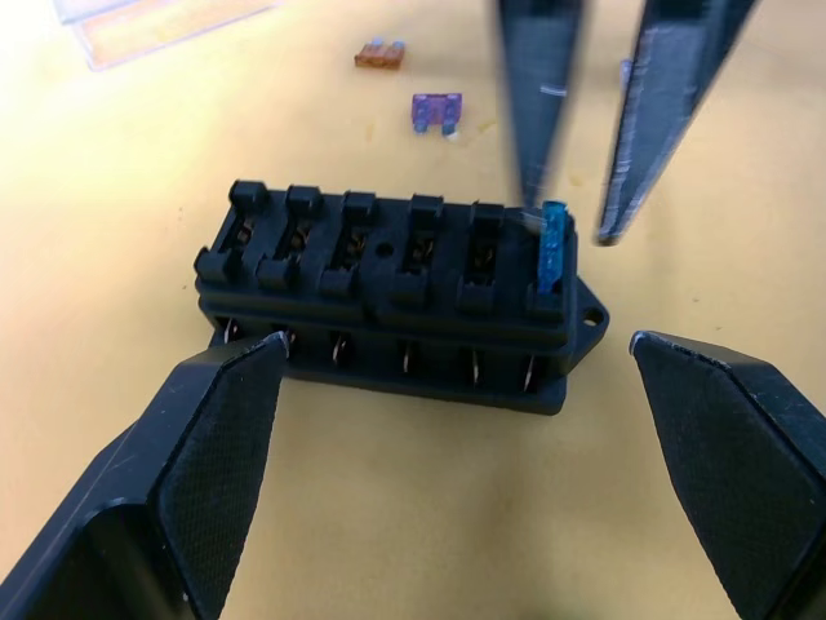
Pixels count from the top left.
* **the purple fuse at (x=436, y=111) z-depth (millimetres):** 187
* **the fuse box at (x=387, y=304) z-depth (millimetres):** 118
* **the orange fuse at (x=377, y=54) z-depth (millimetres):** 214
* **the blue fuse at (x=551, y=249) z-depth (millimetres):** 110
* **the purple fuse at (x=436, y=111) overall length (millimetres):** 19
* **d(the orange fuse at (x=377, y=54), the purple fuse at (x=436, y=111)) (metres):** 0.050
